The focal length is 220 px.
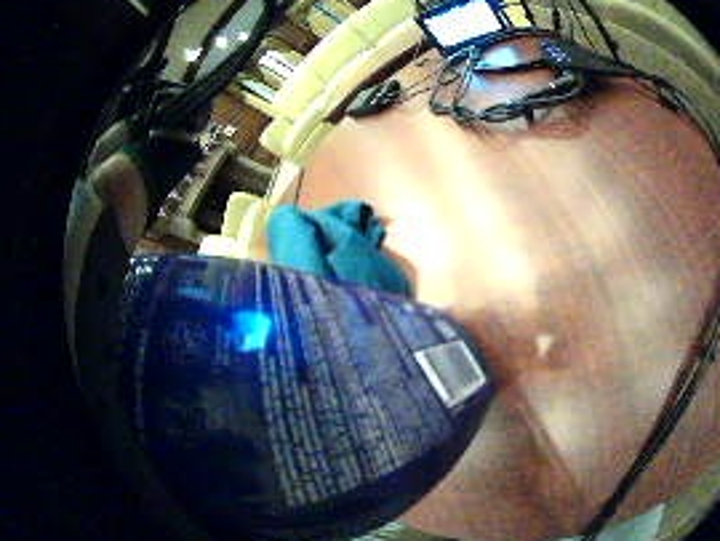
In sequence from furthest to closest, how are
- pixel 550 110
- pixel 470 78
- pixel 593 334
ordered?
1. pixel 470 78
2. pixel 550 110
3. pixel 593 334

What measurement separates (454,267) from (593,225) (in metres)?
0.109

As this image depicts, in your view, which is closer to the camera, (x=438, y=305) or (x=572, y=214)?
(x=572, y=214)

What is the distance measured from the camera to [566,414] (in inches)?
2.71

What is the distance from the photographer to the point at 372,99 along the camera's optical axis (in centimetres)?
33.6

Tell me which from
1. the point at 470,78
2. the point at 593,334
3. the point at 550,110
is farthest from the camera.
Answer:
the point at 470,78

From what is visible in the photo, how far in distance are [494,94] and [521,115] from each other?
2.99 inches

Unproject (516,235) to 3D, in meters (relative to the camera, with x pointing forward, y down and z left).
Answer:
(0.122, -0.024, -0.106)

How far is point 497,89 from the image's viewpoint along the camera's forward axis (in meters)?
0.156

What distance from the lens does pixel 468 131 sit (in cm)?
17.1

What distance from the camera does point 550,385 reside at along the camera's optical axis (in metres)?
0.084

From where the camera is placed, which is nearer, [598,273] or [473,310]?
[598,273]

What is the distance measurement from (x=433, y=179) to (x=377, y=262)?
0.099 metres

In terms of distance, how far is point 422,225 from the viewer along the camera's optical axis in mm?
193

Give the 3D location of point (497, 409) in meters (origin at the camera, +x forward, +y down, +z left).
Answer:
(0.106, 0.096, -0.085)

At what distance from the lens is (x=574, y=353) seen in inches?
3.02

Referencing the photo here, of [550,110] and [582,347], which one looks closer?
[582,347]

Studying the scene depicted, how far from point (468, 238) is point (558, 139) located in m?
0.116

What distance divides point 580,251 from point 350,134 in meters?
0.437

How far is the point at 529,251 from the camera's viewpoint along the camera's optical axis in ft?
0.369

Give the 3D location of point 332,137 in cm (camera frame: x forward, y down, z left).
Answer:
(47.9, -32.6, 8.5)

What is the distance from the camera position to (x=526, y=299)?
109mm

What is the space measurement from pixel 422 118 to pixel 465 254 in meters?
0.204
